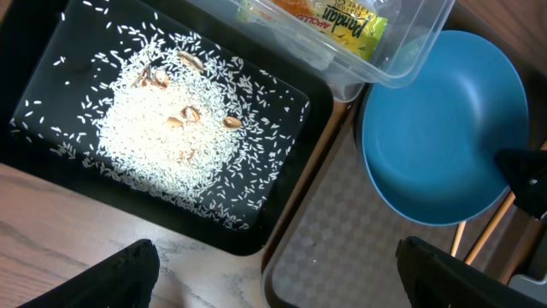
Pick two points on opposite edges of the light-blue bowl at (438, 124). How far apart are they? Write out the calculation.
True size ≈ 20.8 cm
Opposite edges: (377, 189), (519, 77)
Size in the image = √((519 − 377)² + (189 − 77)²) = 181 px
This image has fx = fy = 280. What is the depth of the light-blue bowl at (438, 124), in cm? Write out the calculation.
Distance from the camera = focal length × true size / size in the image = 280 × 20.8 / 181 = 32.2 cm
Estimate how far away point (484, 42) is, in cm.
29.8
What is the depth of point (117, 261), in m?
0.076
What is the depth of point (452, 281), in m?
0.064
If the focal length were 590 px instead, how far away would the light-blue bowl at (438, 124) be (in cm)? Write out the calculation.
Distance from the camera = focal length × true size / size in the image = 590 × 20.8 / 181 = 67.8 cm
